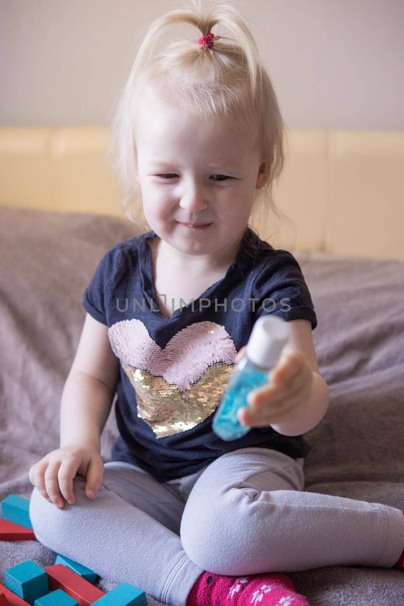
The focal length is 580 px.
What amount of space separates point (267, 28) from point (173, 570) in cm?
139

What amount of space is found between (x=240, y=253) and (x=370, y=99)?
1.00 m

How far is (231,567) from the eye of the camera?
2.12 feet

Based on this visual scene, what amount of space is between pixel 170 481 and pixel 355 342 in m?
0.46

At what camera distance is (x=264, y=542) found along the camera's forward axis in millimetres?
644

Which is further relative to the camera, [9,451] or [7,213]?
[7,213]

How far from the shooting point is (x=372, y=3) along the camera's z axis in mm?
1510

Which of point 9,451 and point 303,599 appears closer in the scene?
point 303,599

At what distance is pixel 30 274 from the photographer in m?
1.21

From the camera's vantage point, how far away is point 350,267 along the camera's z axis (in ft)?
4.47

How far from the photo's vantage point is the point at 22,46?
1759 millimetres

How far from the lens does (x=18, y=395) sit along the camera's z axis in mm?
1063

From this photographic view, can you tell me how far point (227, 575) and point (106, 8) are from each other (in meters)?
1.57

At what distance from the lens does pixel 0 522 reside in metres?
0.78

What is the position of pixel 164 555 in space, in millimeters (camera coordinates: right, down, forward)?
(-44, 298, 684)

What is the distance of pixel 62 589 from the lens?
2.17ft

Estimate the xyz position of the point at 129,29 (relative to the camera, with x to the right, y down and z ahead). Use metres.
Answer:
(-0.21, -0.77, 1.64)

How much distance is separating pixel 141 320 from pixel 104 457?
28 centimetres

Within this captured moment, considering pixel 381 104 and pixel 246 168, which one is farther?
pixel 381 104

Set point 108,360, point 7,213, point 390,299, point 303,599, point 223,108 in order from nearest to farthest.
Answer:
point 303,599 → point 223,108 → point 108,360 → point 390,299 → point 7,213

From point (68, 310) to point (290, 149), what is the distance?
60cm

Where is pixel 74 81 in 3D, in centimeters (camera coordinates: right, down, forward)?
(-39, -67, 176)

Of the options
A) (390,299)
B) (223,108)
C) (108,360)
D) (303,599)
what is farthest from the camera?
(390,299)
